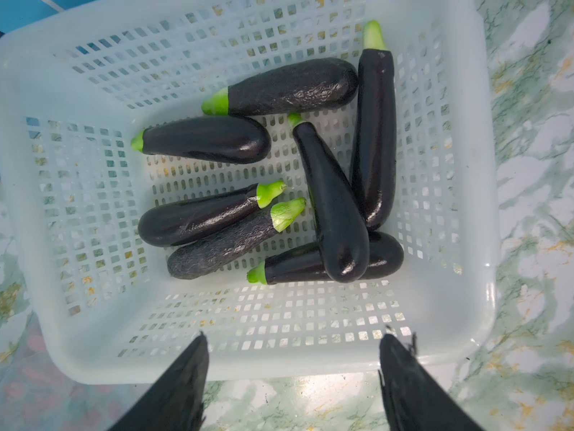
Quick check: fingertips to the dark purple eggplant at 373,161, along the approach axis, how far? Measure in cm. 15 centimeters
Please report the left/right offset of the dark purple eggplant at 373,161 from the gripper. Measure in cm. Right: 7 centimeters
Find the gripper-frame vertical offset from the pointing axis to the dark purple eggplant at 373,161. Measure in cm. Up: 3 centimeters
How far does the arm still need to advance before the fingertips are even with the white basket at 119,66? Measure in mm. 174 millimeters
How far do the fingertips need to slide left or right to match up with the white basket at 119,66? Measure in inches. Left: 6 inches
